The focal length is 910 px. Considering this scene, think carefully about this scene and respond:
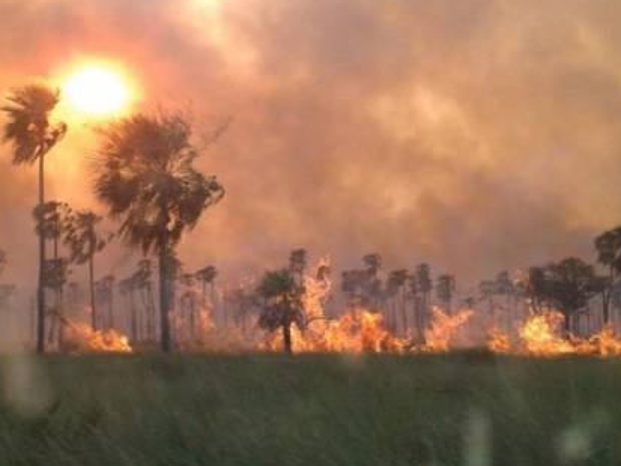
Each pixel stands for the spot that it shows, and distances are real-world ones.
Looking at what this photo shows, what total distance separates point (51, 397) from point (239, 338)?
29.5 meters

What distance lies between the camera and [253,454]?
5.12m

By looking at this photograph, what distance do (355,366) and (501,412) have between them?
360 inches

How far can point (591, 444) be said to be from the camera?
16.6 feet

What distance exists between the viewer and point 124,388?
396 inches

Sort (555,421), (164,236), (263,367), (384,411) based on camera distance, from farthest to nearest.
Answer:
(164,236), (263,367), (384,411), (555,421)

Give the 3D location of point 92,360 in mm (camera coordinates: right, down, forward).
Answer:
(-4810, 2804, 19886)

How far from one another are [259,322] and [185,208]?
8.73m

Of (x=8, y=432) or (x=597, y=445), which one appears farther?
(x=8, y=432)

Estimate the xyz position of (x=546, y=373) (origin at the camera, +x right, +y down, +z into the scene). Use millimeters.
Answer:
(2923, 1747, 11477)

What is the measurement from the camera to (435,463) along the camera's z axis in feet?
16.2

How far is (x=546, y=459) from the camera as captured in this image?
484 centimetres

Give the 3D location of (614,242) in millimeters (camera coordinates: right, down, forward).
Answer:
(24466, 802, 75061)

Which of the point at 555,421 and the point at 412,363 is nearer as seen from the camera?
the point at 555,421

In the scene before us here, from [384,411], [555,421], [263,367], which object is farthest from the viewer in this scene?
[263,367]

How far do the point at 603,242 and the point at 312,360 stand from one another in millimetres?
63169

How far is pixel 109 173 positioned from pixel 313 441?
3301cm

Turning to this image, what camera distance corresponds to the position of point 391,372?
12.8 metres

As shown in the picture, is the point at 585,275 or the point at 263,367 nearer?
the point at 263,367

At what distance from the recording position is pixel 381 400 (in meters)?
8.17

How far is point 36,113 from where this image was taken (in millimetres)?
43811

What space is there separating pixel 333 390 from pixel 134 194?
28.0m

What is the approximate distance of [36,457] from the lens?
514 centimetres
